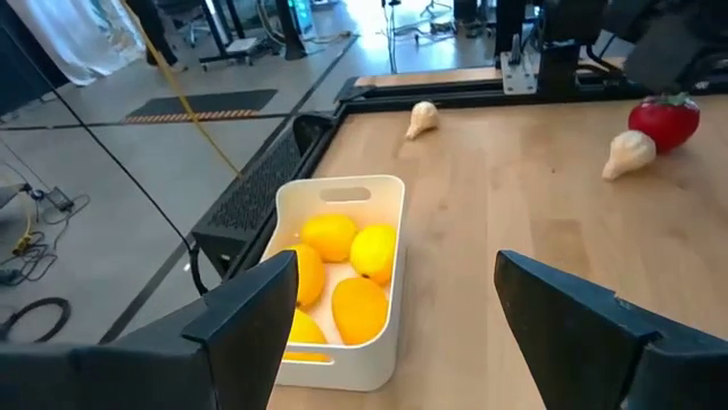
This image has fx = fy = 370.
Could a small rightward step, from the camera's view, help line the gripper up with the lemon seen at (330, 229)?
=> no
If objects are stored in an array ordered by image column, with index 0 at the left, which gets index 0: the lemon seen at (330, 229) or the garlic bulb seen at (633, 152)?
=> the lemon
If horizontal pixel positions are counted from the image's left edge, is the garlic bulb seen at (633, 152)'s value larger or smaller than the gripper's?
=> larger
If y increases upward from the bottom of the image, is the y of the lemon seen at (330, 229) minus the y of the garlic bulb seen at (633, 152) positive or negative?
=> negative
